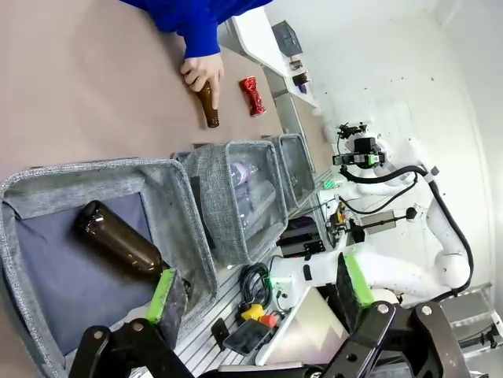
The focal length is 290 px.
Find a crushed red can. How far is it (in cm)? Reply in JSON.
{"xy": [247, 84], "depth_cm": 85.6}
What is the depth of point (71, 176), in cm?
29.4
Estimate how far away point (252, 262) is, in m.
0.497
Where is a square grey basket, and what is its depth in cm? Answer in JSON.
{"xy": [207, 165], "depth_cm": 46.8}
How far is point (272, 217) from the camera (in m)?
0.737
